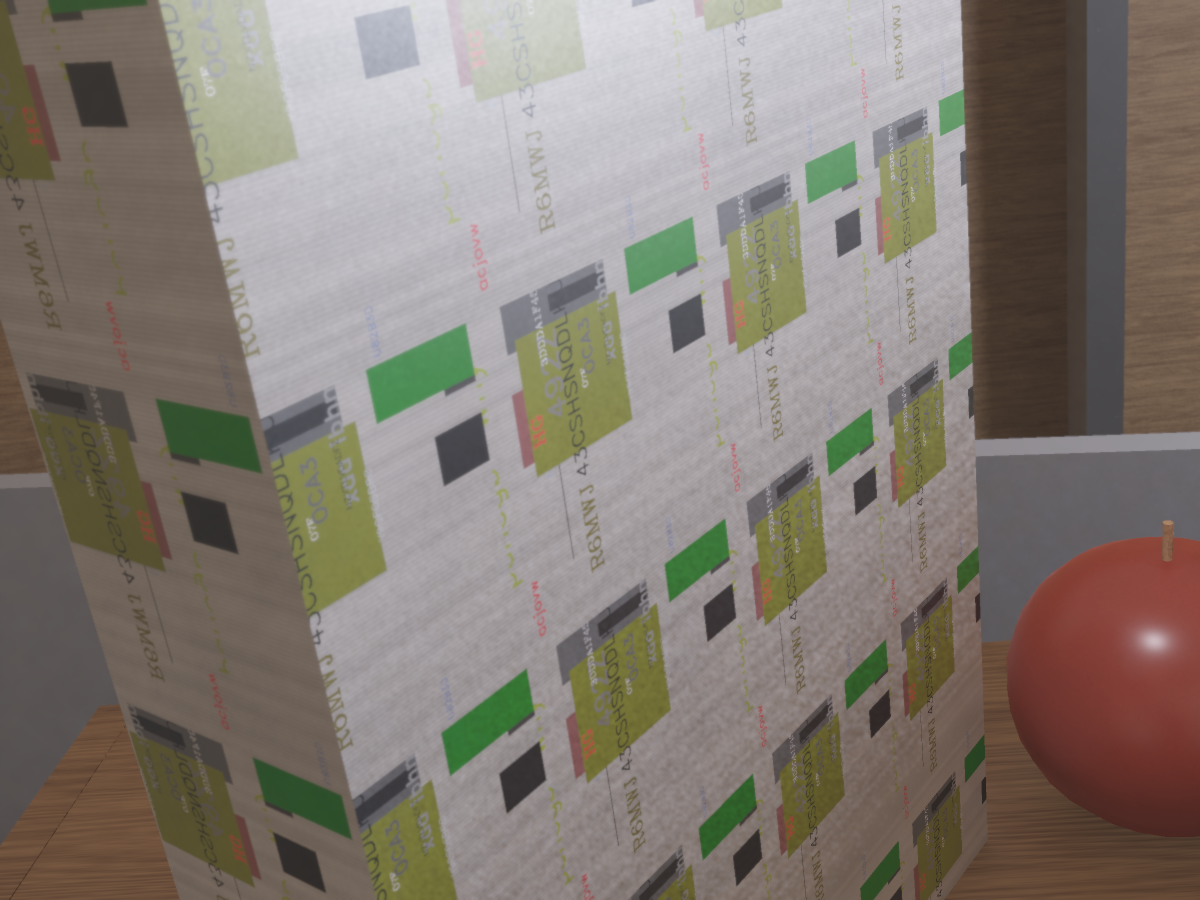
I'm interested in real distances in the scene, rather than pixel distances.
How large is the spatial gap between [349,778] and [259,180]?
0.256 feet

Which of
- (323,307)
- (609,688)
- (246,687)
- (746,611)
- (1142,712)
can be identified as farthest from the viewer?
(1142,712)

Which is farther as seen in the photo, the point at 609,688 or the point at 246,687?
the point at 609,688

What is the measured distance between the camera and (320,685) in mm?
180

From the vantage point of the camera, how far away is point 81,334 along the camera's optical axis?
7.21 inches

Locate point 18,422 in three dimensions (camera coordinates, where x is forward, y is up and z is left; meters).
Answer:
(2.850, 0.055, 1.172)

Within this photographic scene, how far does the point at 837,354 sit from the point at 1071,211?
235.1 cm

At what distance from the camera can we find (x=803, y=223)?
25.6cm

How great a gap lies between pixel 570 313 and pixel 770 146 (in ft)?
0.193

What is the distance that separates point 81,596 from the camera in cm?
83.9

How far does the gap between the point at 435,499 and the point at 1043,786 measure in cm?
26.4

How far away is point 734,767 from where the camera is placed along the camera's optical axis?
0.866 ft

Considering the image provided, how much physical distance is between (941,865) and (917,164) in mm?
175

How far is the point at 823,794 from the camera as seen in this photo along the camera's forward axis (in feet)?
0.967

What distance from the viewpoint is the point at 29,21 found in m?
0.163

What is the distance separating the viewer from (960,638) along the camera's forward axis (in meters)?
0.341

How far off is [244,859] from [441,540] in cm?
6.2

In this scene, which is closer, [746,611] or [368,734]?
[368,734]

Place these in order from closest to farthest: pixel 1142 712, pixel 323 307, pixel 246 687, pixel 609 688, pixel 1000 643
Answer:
pixel 323 307 → pixel 246 687 → pixel 609 688 → pixel 1142 712 → pixel 1000 643

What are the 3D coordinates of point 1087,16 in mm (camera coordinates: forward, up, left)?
(2064, 633, -711)

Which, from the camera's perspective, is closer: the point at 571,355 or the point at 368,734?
the point at 368,734

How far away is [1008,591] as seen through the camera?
0.709 m

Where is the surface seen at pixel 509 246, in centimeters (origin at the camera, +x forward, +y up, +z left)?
(19.5, 2.8, 1.2)
